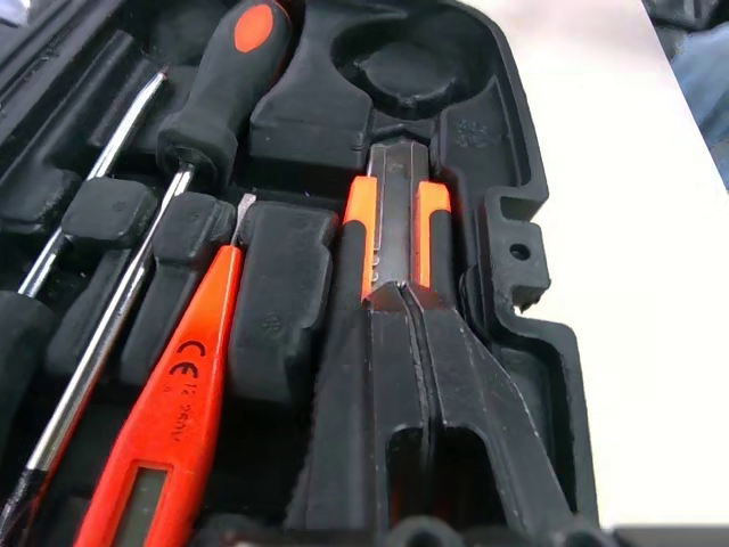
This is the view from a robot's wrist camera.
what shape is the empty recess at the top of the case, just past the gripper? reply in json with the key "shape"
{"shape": "round"}
Camera distance of the surface at 428,490?
Estimated at 0.060 meters.
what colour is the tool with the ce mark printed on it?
bright red-orange
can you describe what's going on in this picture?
an open moulded tool case sits on a white surface, with screwdrivers and a voltage tester lying in its slots. the dark jaws of a gripper reach in from the bottom, over a tool with a grey middle and orange and black sides. a bit of blue fabric shows at the right edge.
